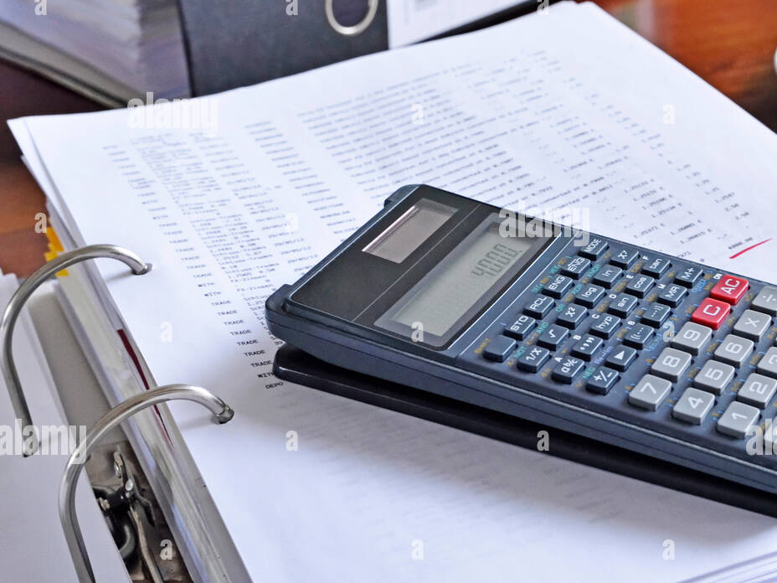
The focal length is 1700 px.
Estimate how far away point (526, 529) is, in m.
0.35
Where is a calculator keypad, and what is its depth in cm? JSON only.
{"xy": [681, 348], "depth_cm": 37.3}
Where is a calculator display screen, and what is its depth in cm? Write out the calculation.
Location: (460, 282)
Opposite edges: (398, 328), (523, 238)
Apparent span = √((523 - 398)² + (328 - 238)²) = 154 px
Physical span ≈ 3.6 cm
Depth = focal length · physical span / apparent span = 1700 · 3.6 / 154 = 39.7 cm
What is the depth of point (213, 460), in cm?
36.2
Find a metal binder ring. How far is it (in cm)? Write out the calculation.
Location: (90, 443)
Opposite edges: (64, 537), (177, 384)
Apparent span = √((177 - 64)² + (537 - 384)²) = 190 px
Physical span ≈ 3.9 cm
Depth = focal length · physical span / apparent span = 1700 · 3.9 / 190 = 34.9 cm
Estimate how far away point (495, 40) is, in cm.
53.7
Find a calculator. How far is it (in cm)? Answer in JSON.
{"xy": [592, 351], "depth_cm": 37.1}
